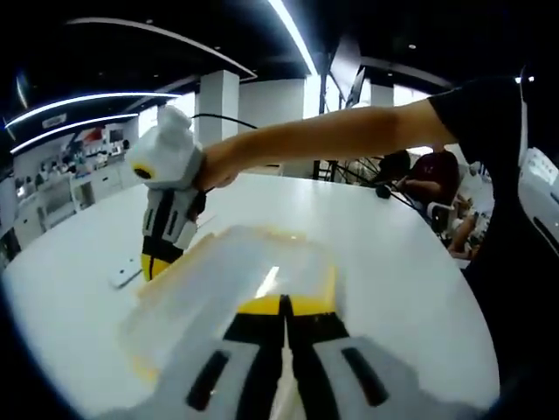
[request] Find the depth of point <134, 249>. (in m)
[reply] That's 0.274m.
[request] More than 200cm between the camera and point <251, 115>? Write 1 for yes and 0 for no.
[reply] 1
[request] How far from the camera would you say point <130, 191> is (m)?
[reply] Roughly 0.629m from the viewpoint.
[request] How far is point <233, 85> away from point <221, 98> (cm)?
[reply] Looks like 68.4cm.
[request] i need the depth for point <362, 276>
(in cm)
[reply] It's 25.6cm away.
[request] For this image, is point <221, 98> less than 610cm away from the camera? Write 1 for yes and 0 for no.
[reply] 1
